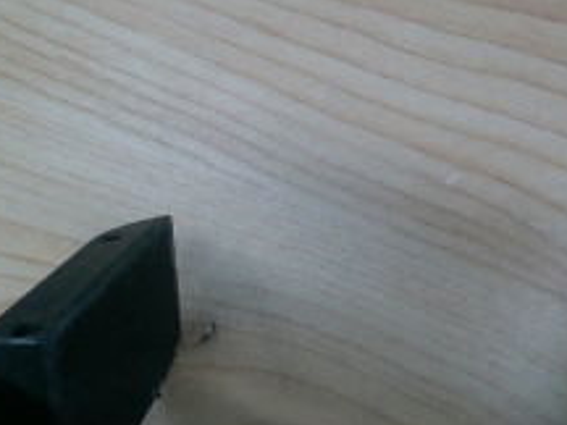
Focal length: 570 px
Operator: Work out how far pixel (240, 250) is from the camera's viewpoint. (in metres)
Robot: Estimated at 0.11 metres.
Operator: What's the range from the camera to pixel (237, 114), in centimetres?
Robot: Pixel (237, 114) sits about 13 centimetres away.
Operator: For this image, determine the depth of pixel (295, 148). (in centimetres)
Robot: 12 centimetres, roughly.
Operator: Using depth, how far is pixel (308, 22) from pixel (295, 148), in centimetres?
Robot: About 4 centimetres apart.
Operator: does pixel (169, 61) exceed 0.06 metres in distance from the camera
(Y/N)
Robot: Y
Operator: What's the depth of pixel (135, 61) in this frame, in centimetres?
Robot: It's roughly 14 centimetres from the lens.
